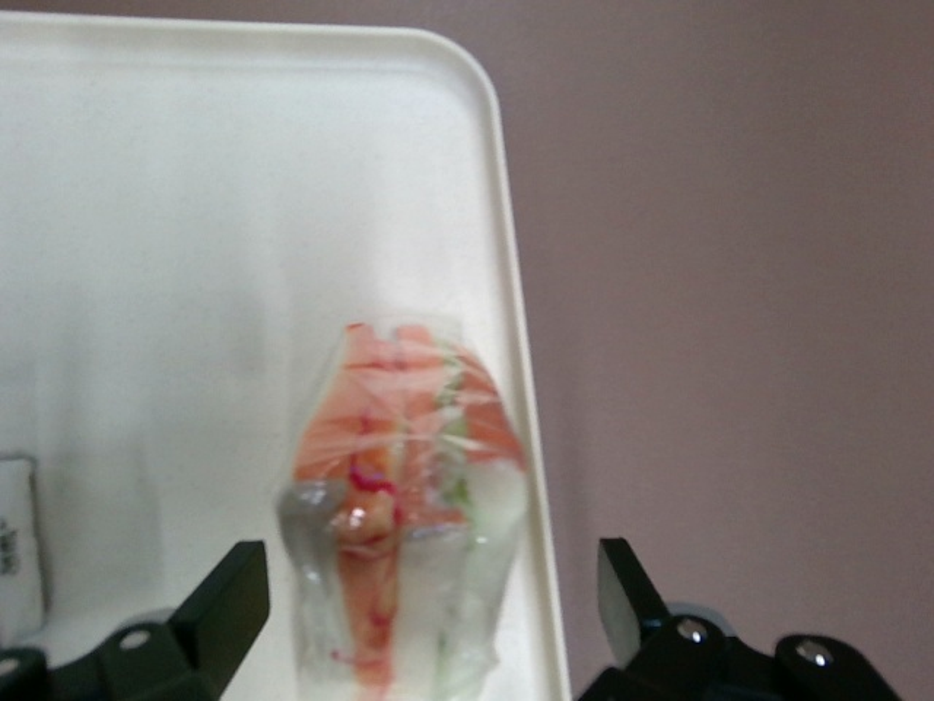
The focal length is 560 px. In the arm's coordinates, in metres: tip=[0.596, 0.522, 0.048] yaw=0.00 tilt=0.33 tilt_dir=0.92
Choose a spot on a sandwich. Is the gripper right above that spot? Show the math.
Sandwich: at (402, 511)
Going straight down, the gripper lands at: (438, 544)
Error right in the picture ≈ -0.012 m
Error up in the picture ≈ 0.012 m
Picture right, in the arm's axes = (cos(yaw), sin(yaw)) = (cos(0.00), sin(0.00)) = (1.000, 0.000)
Picture up, in the arm's axes = (-sin(yaw), cos(yaw)) = (0.000, 1.000)
Move = error right × picture right + error up × picture up = -0.012 × (1.000, 0.000) + 0.012 × (0.000, 1.000) = (-0.012, 0.012) m
New position = tip + move = (0.596, 0.522) + (-0.012, 0.012) = (0.584, 0.534) m
Distance to move = √((-0.012)² + 0.012²) = 0.017 m
Lined up (within 0.02 m)? 0.017 < 0.02, so yes
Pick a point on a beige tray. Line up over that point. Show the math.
Beige tray: at (175, 219)
Going straight down, the gripper lands at: (438, 544)
Error right in the picture ≈ -0.088 m
Error up in the picture ≈ 0.107 m
Picture right, in the arm's axes = (cos(yaw), sin(yaw)) = (cos(0.00), sin(0.00)) = (1.000, 0.000)
Picture up, in the arm's axes = (-sin(yaw), cos(yaw)) = (0.000, 1.000)
Move = error right × picture right + error up × picture up = -0.088 × (1.000, 0.000) + 0.107 × (0.000, 1.000) = (-0.088, 0.107) m
New position = tip + move = (0.596, 0.522) + (-0.088, 0.107) = (0.508, 0.629) m
Distance to move = √((-0.088)² + 0.107²) = 0.139 m
Lined up before moving (within 0.02 m)? 0.139 ≥ 0.02, so no
